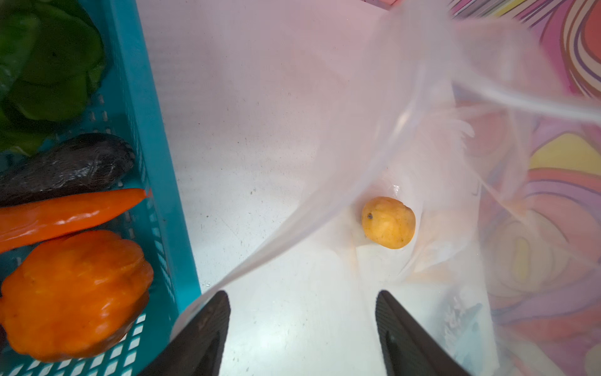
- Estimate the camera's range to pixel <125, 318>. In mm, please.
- Roughly 143 mm
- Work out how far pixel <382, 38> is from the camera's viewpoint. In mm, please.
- Roughly 392 mm
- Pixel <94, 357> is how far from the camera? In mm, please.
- Roughly 144 mm
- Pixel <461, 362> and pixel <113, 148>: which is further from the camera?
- Pixel <461, 362>
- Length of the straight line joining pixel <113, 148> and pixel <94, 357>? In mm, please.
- Roughly 139 mm
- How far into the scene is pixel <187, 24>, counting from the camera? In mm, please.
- Roughly 242 mm
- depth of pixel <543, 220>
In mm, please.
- Roughly 413 mm
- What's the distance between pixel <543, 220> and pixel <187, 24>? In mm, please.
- Roughly 676 mm
